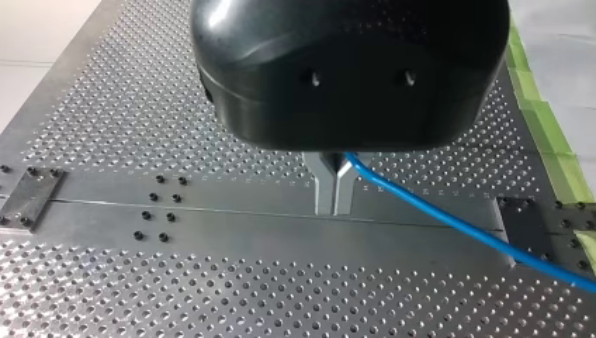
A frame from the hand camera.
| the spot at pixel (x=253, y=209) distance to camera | 55 cm. |
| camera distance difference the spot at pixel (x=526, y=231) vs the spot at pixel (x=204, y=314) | 7 cm. |
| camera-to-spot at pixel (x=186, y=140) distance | 63 cm. |
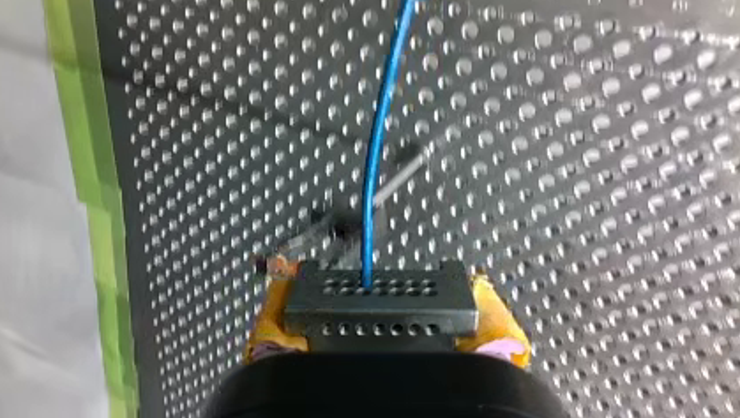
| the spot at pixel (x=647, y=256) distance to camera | 31 cm. |
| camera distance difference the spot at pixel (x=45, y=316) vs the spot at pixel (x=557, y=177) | 26 cm. |
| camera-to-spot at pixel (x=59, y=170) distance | 47 cm. |
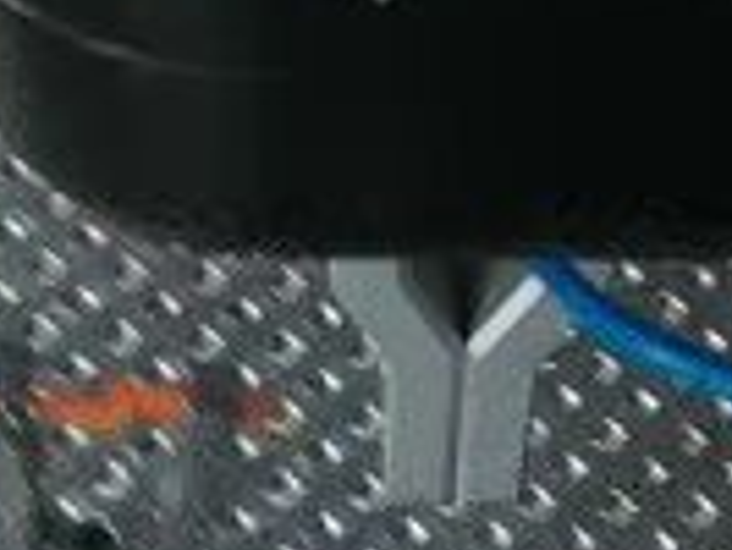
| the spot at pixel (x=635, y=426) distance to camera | 41 cm. |
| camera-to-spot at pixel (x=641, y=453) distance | 41 cm. |
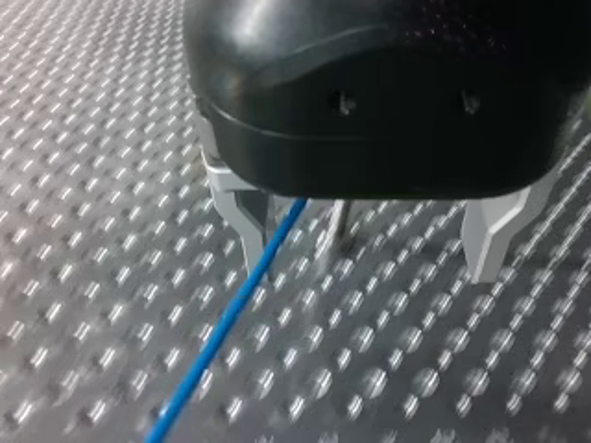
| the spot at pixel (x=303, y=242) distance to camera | 25 cm. |
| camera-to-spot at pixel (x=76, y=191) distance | 26 cm. |
